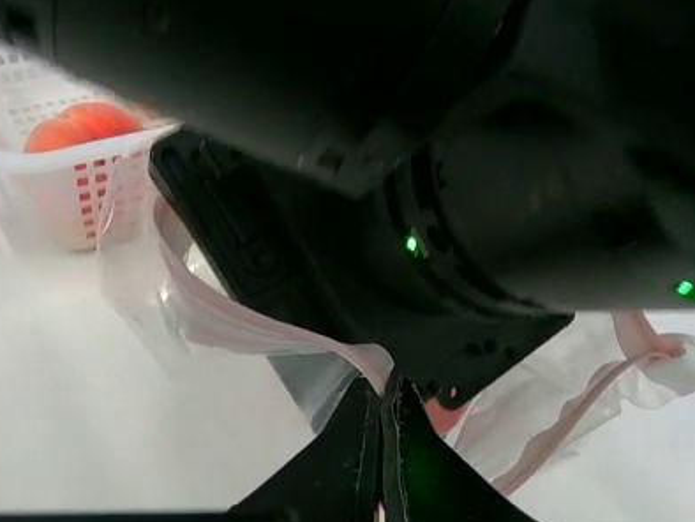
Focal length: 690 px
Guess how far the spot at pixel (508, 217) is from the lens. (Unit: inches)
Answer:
4.1 inches
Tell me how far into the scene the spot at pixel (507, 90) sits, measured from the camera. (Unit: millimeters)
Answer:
70 millimeters
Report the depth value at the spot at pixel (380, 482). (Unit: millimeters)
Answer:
93 millimeters
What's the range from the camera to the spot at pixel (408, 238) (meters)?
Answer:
0.138 meters
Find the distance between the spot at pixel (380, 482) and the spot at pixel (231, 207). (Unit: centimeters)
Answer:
10.0 centimeters
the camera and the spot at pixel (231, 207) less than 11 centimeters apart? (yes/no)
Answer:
no
